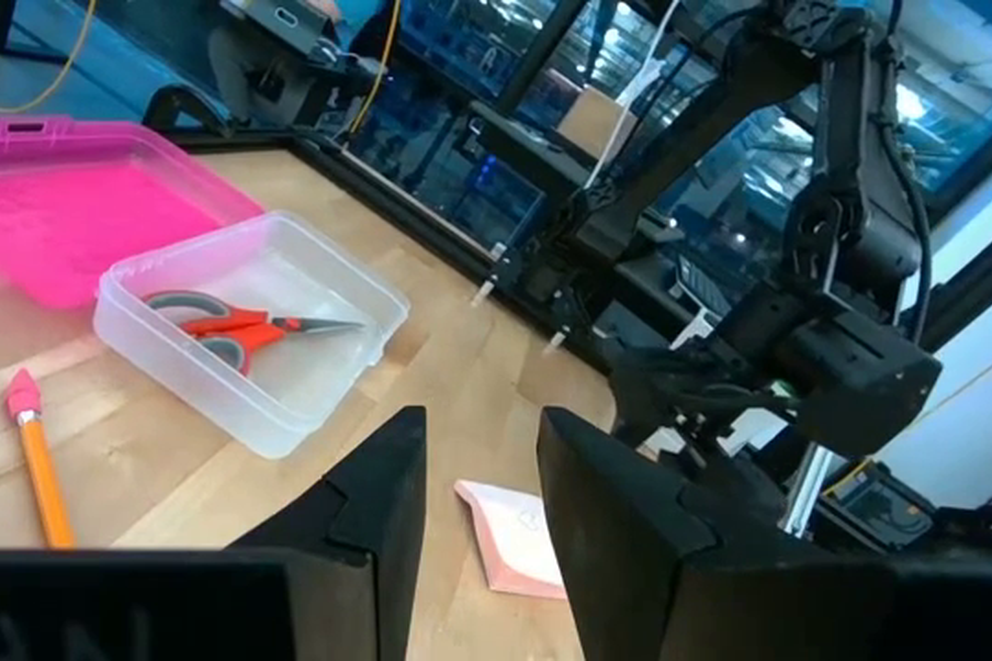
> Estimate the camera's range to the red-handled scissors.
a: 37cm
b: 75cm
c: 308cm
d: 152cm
a
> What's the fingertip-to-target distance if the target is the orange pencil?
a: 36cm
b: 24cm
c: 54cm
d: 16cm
b
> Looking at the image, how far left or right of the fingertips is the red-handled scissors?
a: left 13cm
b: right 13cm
a
